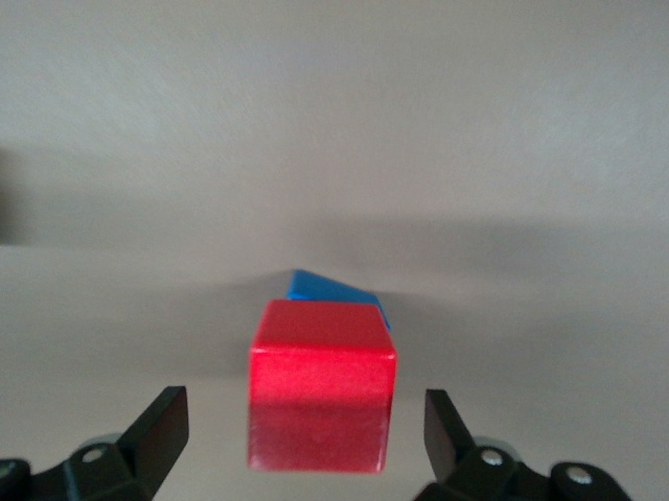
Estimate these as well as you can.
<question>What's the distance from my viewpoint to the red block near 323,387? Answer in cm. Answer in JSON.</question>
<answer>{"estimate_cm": 13.6}</answer>
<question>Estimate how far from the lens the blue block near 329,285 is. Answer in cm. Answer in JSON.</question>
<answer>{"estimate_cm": 22.0}</answer>
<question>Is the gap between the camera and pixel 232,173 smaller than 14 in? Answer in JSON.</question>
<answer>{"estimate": true}</answer>
